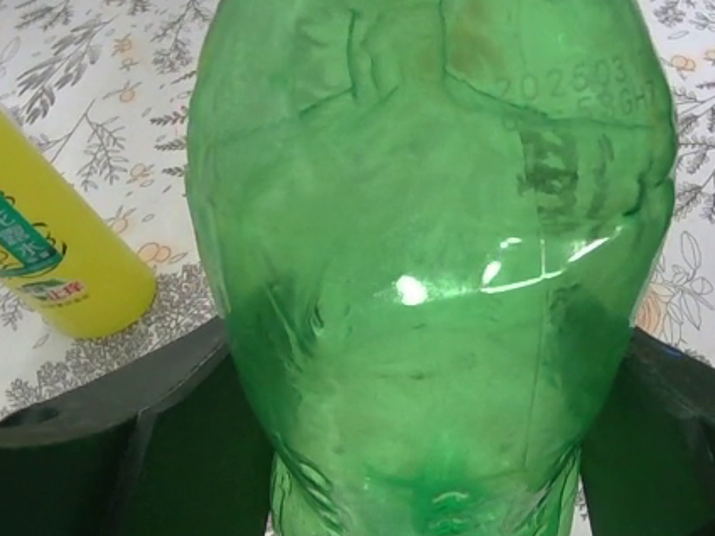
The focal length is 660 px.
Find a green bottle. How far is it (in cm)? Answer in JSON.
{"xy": [434, 127], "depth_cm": 6.5}
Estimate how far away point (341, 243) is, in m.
0.067
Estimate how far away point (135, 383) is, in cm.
8.8
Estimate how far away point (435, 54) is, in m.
0.064
